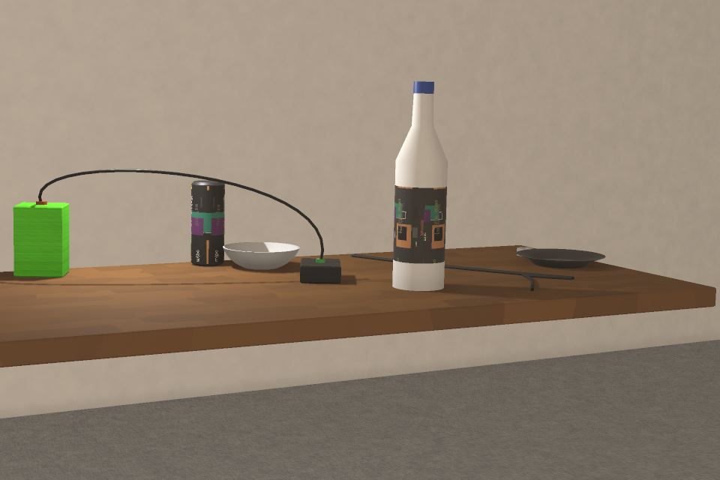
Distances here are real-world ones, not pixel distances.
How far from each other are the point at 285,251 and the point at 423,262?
258 millimetres

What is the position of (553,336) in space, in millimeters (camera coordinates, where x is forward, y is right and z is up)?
(5249, 776, -386)

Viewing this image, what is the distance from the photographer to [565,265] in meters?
2.145

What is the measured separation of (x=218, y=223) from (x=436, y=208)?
0.387 metres

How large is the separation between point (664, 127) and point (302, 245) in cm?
171.8

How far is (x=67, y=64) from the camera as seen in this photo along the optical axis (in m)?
4.143

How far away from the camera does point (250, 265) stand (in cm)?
205.2

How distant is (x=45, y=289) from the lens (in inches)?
72.59

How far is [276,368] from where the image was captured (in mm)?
4645

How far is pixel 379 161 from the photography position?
4.752 metres

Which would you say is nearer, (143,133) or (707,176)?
(143,133)

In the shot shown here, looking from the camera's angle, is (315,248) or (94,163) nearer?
(94,163)

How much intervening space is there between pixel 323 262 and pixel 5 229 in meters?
2.380

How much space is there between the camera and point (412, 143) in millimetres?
1888

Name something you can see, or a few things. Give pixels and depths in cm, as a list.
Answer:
- can (208, 223): 207.5 cm
- bowl (261, 258): 203.6 cm

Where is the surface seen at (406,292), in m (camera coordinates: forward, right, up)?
(1.887, 0.067, -0.075)

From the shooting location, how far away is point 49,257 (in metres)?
1.940

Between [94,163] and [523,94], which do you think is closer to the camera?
[94,163]
